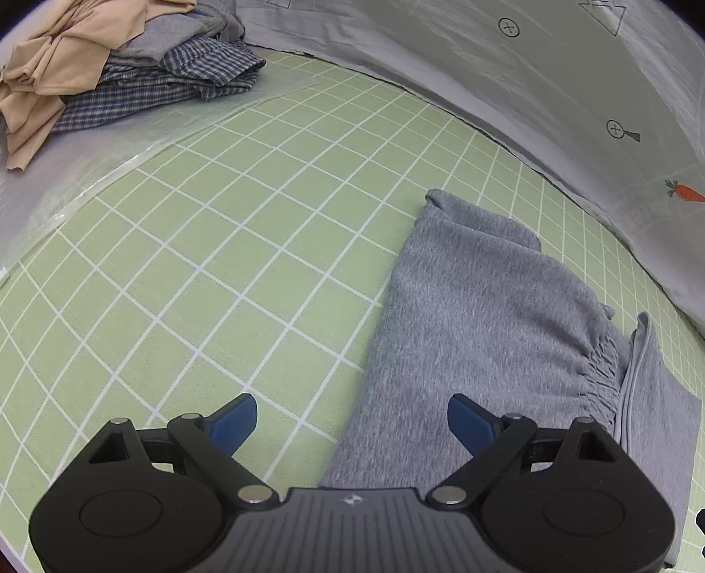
Distance of the surface at (200,260) relative to the surface at (379,181)? -> 17.2 cm
Is the surface at (200,260) less than 30 cm away from where the picture was taken? -> yes
checking depth order, the surface at (343,454) or the surface at (234,157) nearer the camera? -> the surface at (343,454)
Checking: how far is the surface at (379,181) from my camera right now? -> 28.3 cm
Out of the surface at (409,96) and the surface at (489,182), which one is the farther away? -> the surface at (409,96)
Tell me the distance between the camera and the surface at (272,290). -> 21.6 cm
